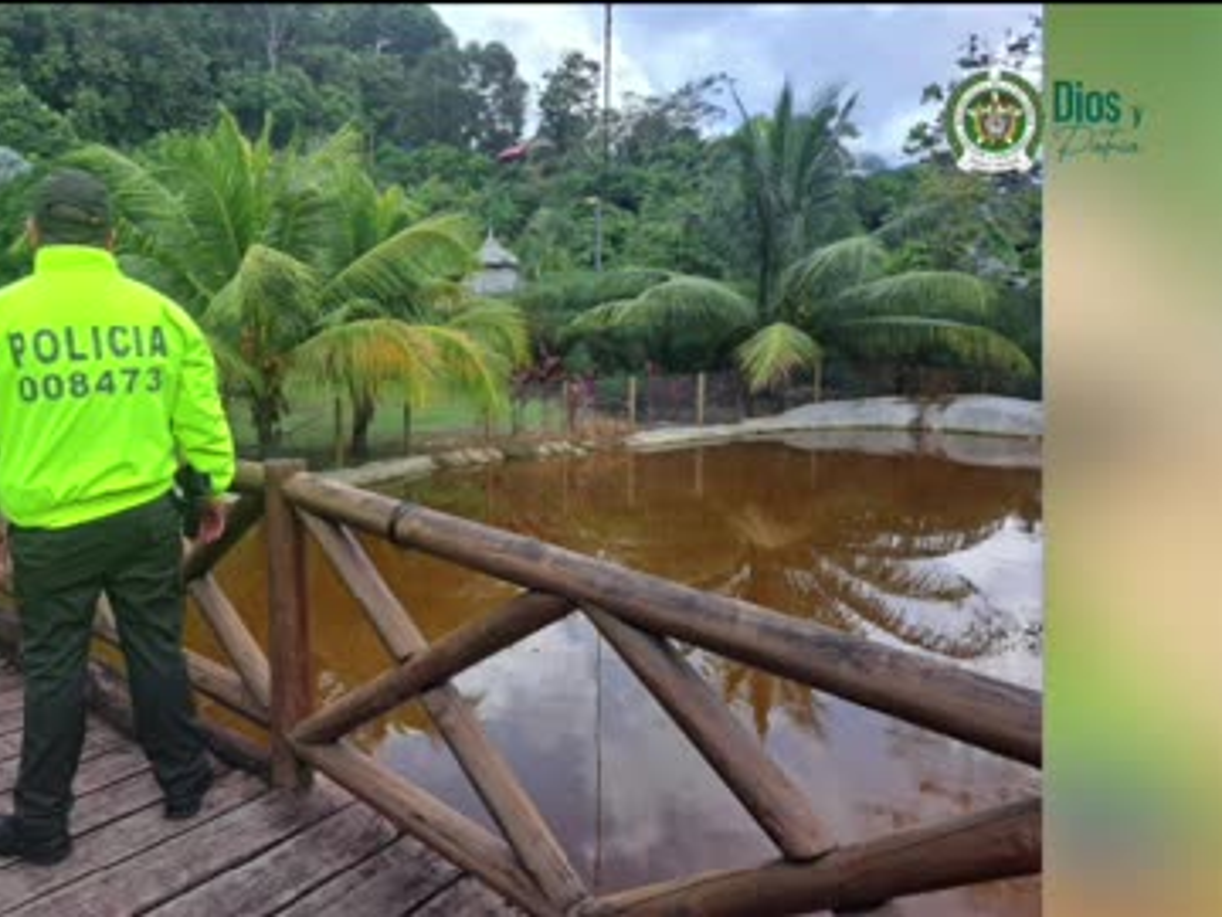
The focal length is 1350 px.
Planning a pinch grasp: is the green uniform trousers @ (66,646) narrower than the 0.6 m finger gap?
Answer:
Yes.
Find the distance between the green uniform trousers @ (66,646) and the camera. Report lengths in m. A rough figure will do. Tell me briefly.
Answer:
Close to 3.3 m.
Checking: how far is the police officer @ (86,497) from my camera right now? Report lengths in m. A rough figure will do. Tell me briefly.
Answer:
Somewhere near 3.2 m.
